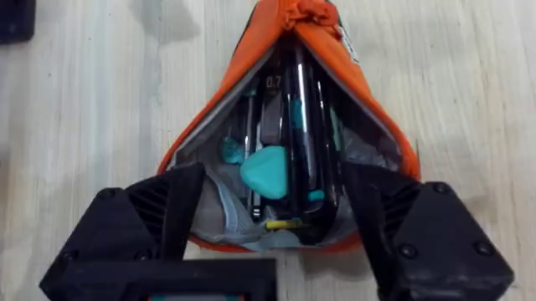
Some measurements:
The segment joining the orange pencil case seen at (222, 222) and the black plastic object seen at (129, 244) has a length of 5.2 in.
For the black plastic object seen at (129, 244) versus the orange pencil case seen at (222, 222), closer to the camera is the black plastic object.
